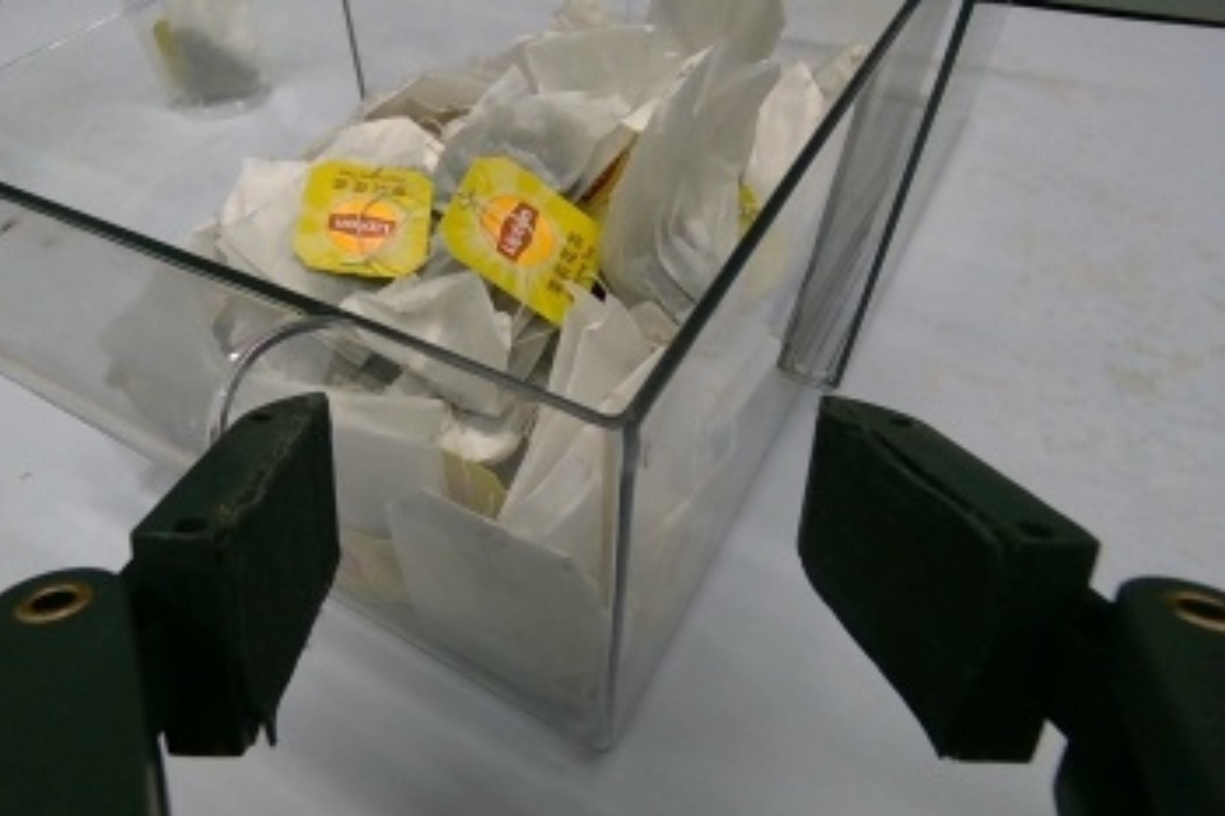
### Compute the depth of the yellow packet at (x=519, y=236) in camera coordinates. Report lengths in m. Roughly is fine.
About 0.15 m.

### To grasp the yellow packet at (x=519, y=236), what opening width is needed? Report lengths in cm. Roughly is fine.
About 3 cm.

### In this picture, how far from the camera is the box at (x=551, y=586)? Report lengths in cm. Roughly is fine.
About 11 cm.

